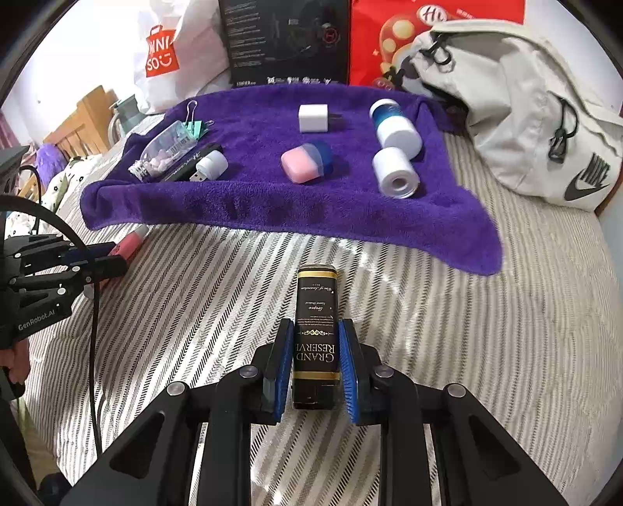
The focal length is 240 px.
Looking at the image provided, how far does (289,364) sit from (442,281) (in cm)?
10.7

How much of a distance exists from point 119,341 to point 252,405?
0.14 metres

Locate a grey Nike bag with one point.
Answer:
[537,117]

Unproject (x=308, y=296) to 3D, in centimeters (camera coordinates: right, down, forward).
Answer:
(-0.4, 1.6, 12.6)

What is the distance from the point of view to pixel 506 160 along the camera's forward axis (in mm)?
166

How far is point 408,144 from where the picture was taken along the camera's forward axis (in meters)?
0.18

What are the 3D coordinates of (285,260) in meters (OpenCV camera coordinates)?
(-0.019, -0.003, 0.153)

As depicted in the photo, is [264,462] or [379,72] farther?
[379,72]

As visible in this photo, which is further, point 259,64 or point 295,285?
point 259,64

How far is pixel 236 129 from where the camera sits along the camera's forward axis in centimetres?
24.1

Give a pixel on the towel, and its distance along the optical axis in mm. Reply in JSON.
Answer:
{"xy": [351, 222], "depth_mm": 140}

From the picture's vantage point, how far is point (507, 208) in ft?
0.57

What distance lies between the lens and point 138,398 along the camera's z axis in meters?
0.10

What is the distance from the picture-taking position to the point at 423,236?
135mm

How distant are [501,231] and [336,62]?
312mm

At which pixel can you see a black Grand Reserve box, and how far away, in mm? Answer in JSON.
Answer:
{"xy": [315, 331], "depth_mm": 115}

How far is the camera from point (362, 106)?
0.783ft

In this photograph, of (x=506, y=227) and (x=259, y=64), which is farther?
(x=259, y=64)

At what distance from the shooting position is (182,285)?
147 mm

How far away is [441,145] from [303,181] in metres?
0.12
